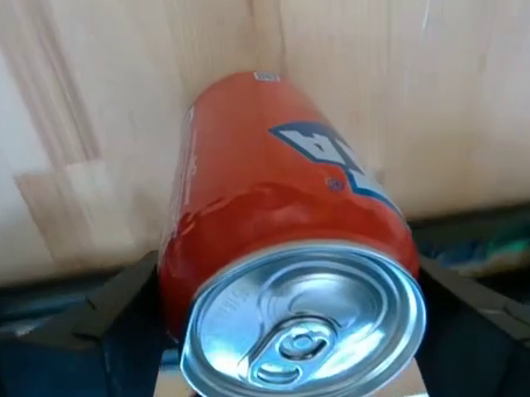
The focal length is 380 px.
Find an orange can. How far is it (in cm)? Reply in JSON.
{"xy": [288, 266], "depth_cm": 7.0}
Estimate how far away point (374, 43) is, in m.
0.170
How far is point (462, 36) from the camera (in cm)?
17.1
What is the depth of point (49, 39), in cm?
16.0
